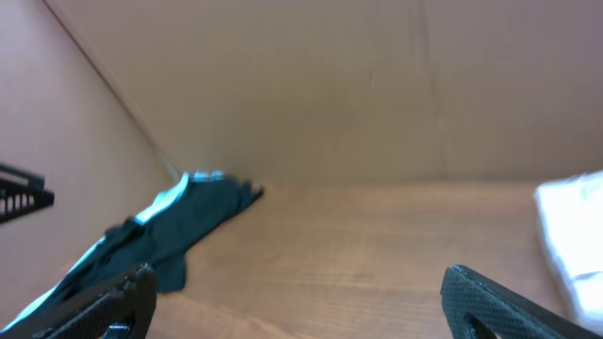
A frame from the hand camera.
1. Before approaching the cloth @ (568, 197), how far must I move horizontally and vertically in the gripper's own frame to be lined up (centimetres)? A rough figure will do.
Right: 33 centimetres / down: 12 centimetres
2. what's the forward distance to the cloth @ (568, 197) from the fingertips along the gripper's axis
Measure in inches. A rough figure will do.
10 inches
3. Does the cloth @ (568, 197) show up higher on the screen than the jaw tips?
Yes
